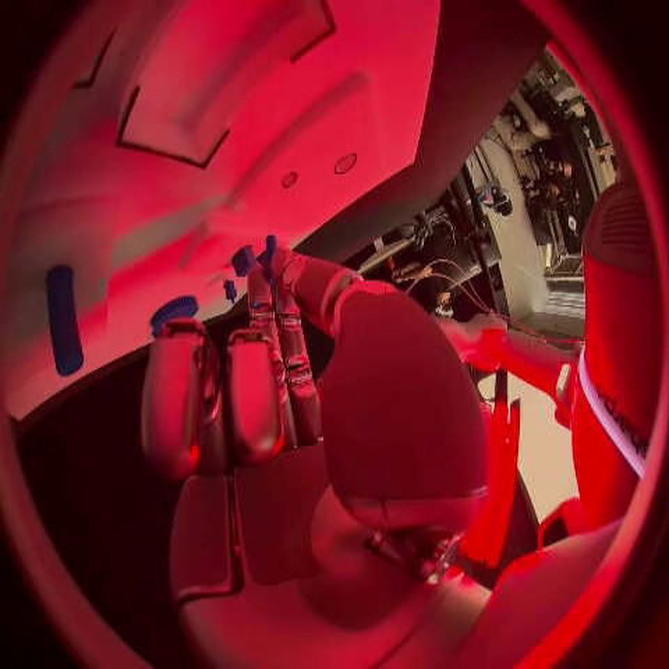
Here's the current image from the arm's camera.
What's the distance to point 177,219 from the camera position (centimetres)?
8.7 centimetres
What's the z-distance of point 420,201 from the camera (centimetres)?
40.1 centimetres
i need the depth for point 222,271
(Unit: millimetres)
183 millimetres
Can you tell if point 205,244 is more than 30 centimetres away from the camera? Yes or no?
no
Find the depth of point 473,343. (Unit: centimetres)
39.1 centimetres
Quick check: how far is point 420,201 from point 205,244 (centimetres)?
47.8 centimetres
